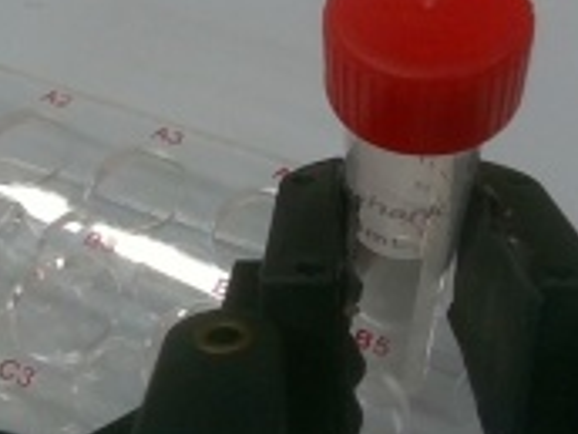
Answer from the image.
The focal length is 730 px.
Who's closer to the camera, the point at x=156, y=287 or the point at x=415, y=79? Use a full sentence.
Comparing how far the point at x=156, y=287 and the point at x=415, y=79 are from the camera, the nearer is the point at x=415, y=79.

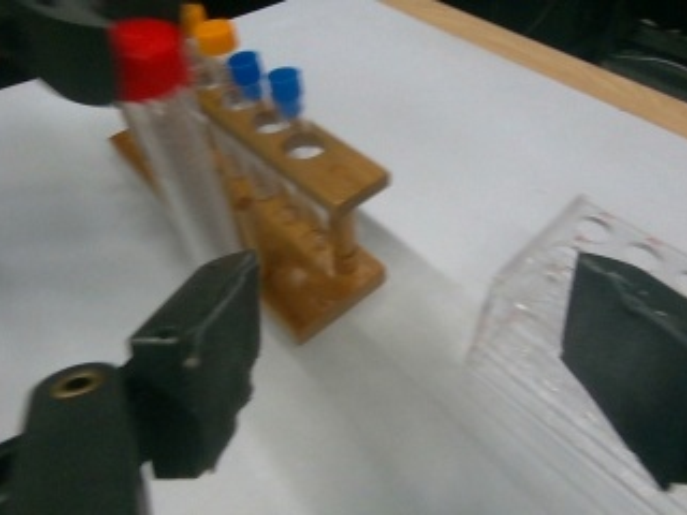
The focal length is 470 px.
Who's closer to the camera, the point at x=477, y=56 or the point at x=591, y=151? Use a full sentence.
Comparing how far the point at x=477, y=56 and the point at x=591, y=151 are from the camera, the nearer is the point at x=591, y=151.

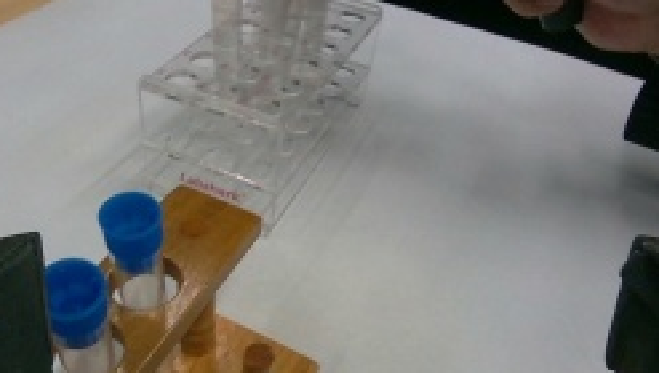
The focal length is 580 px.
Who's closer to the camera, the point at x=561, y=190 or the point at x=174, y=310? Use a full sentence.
Comparing how far the point at x=561, y=190 and the point at x=174, y=310 are from the camera, the nearer is the point at x=174, y=310.

